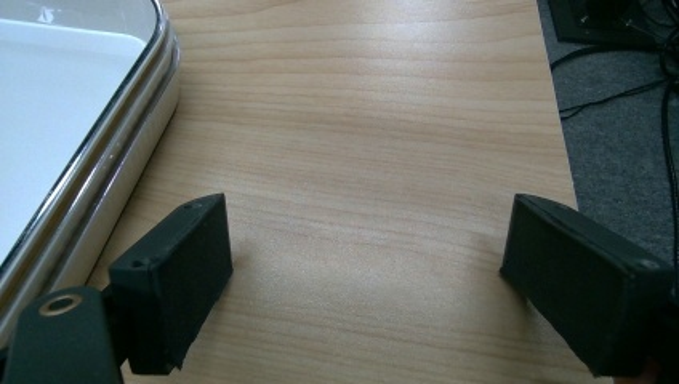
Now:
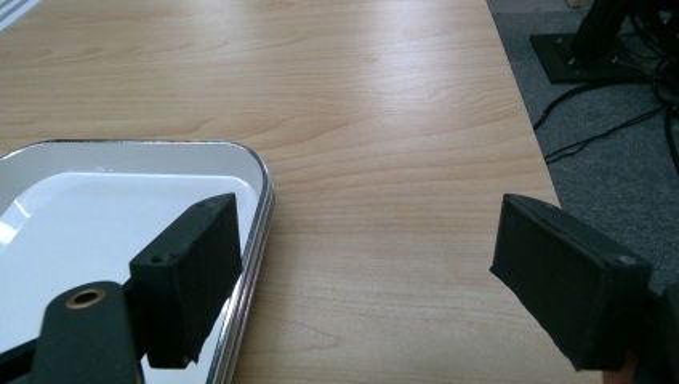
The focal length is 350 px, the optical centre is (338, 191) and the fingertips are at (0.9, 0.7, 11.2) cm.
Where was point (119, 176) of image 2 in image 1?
out of view
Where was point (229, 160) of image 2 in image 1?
[126, 12]
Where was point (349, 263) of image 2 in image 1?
[273, 164]
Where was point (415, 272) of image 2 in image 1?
[358, 184]
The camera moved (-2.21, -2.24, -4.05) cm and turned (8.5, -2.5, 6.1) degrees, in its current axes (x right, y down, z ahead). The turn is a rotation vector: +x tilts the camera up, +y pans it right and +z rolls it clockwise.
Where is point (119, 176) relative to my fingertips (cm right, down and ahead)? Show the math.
Match in image 1: out of view, so can't triangulate
Depth ≈ 19.7 cm
Right of the camera ≈ -12.5 cm
Down from the camera ≈ -0.8 cm
Offset = (right, down, depth) − fingertips = (-12.5, -0.8, 19.7) − (0.9, 0.7, 11.2) = (-13.4, -1.5, 8.5) cm
If I closed now, would that point be between the fingertips? no
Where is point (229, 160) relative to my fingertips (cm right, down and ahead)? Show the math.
Match in image 1: (126, 12)
Lens distortion: small
Without the rotation = (126, 12) rotated by (-8.5, 2.5, -6.1) degrees = (144, 97)
Disparity in x = 144 − 229 = -85 px
Pixels from centre = 144 − 338 = -194 px
Depth = (focal length × move right − pixels from centre × move ahead) / disparity = (350 × (-2.21) − (-194) × (-4.05)) / (-85) = (-773.5 − 785.7) / (-85) = -1559.2 / (-85) = 18.3 cm
Right of the camera = (x − centre x) × depth / focal length = (229 − 338) × 18.3 / 350 = -5.7 cm
Down from the camera = (y − centre y) × depth / focal length = (160 − 191) × 18.3 / 350 = -1.6 cm
Offset = (right, down, depth) − fingertips = (-5.7, -1.6, 18.3) − (0.9, 0.7, 11.2) = (-6.6, -2.3, 7.1) cm
If I closed now, would that point be between the fingertips? no
